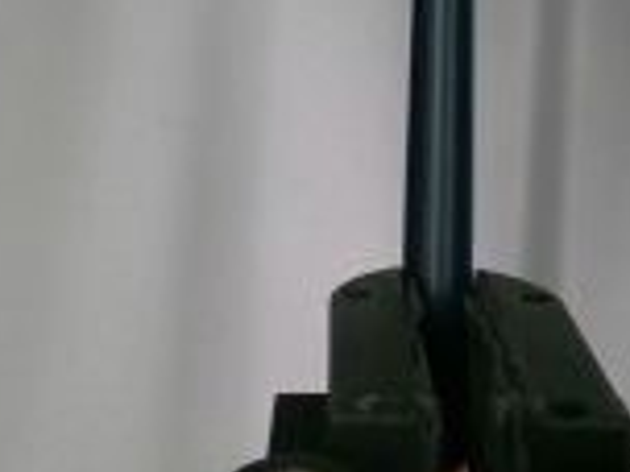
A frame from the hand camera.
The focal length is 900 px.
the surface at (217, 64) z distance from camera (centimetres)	20
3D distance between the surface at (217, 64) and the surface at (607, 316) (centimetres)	10
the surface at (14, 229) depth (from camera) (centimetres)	19
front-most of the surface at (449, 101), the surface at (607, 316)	surface at (449, 101)
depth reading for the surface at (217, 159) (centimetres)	19
